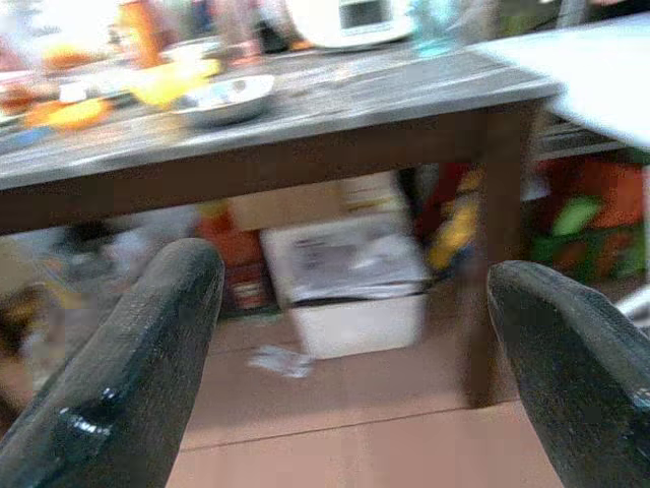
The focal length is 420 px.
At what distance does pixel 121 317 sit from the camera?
2.65 inches

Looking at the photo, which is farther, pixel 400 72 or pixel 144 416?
pixel 400 72

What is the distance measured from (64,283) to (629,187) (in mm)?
1377

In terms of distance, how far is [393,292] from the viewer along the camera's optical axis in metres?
0.939

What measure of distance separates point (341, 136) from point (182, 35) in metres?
0.732

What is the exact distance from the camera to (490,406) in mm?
919

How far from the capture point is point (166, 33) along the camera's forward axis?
93.4 cm

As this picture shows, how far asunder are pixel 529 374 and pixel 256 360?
112.0 centimetres

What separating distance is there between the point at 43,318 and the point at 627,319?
1353 millimetres

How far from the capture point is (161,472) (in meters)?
0.069

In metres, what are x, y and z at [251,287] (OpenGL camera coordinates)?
(-0.229, -0.134, -1.231)

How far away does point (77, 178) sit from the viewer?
51.6cm

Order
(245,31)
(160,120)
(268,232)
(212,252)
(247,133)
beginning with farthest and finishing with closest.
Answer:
(268,232) > (245,31) > (160,120) > (247,133) > (212,252)

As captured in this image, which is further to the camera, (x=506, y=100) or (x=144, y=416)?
(x=506, y=100)

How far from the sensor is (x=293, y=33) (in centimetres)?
100.8

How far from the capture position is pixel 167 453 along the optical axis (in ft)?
0.230

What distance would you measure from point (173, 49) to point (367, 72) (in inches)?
16.62

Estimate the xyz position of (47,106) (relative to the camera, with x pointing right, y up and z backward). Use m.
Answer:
(-0.467, 0.226, -0.679)

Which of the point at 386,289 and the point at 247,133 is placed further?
the point at 386,289

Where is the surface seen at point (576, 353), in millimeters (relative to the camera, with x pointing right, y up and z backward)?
(42, -19, -69)

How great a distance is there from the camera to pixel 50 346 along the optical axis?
1.098m

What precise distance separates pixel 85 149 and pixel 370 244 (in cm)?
66.2

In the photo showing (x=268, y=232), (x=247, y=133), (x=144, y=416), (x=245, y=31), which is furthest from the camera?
(x=268, y=232)
